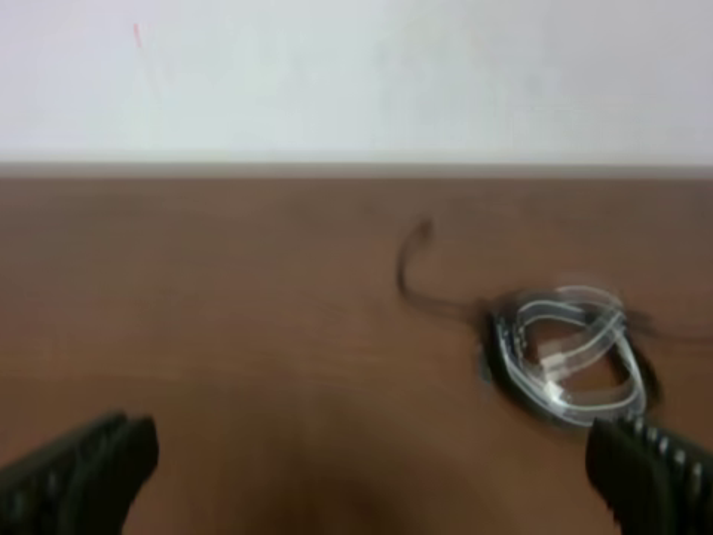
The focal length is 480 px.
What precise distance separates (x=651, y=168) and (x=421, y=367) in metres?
0.508

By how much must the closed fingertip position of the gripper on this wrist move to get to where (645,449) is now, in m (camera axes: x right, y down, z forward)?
(0.047, -0.002, -0.014)

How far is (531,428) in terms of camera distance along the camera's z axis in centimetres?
35.7

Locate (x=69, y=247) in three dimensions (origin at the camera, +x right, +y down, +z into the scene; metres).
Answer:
(-0.301, -0.021, 0.515)

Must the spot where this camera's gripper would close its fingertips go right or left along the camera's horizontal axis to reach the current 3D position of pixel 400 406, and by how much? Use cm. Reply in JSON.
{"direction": "right", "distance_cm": 3.1}

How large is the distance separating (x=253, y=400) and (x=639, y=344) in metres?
0.338

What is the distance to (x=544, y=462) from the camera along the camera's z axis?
13.24 inches

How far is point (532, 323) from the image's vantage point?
1.446 ft

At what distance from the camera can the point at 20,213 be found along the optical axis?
560 mm

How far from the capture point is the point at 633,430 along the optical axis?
8.5cm

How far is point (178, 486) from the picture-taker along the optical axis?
0.323m

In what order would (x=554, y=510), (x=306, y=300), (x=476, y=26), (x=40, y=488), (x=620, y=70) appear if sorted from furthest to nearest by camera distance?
(x=620, y=70) → (x=476, y=26) → (x=306, y=300) → (x=554, y=510) → (x=40, y=488)

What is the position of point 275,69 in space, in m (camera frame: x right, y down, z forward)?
(-0.094, -0.232, 0.567)

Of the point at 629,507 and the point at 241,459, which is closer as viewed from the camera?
the point at 629,507

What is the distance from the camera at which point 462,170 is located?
652 millimetres

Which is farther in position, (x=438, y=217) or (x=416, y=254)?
(x=438, y=217)

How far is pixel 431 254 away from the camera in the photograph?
51.3 cm

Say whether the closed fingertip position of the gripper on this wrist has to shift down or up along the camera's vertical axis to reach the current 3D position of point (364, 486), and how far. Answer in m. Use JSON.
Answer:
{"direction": "down", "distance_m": 0.113}

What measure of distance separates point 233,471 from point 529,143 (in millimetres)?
541

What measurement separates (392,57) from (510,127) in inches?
7.15

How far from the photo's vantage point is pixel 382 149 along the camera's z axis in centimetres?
63.7

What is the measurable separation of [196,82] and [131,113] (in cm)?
9.4

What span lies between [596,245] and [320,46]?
387 millimetres

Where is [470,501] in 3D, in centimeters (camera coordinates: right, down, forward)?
(7.6, 15.5, 31.6)

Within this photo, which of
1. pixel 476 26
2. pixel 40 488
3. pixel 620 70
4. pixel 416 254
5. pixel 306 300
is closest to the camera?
pixel 40 488

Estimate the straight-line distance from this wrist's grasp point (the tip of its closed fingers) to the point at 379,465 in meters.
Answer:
0.262
